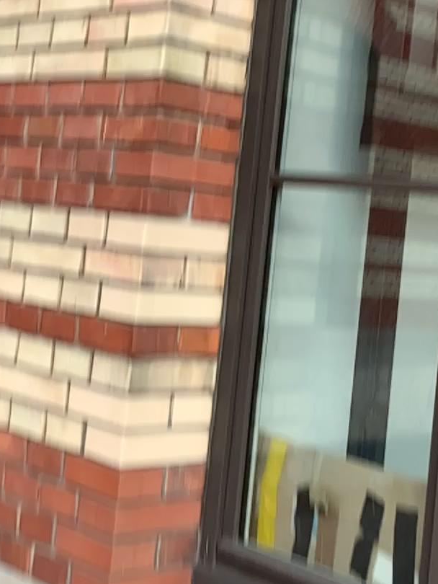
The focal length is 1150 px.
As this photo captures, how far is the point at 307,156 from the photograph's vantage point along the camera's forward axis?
2.69 m

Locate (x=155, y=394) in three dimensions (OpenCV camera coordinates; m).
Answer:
(-0.13, 0.21, 2.36)

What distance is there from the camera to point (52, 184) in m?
2.49

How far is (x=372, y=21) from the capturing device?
2.61 meters

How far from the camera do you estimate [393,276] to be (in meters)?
2.75

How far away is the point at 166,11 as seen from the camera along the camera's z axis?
228 centimetres

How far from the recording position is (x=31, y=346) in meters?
2.52

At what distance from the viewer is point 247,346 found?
245 centimetres

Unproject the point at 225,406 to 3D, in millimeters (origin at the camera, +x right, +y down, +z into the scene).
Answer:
(14, 235, 2435)

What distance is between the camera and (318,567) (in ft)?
7.68

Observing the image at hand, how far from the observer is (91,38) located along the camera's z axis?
2426 millimetres
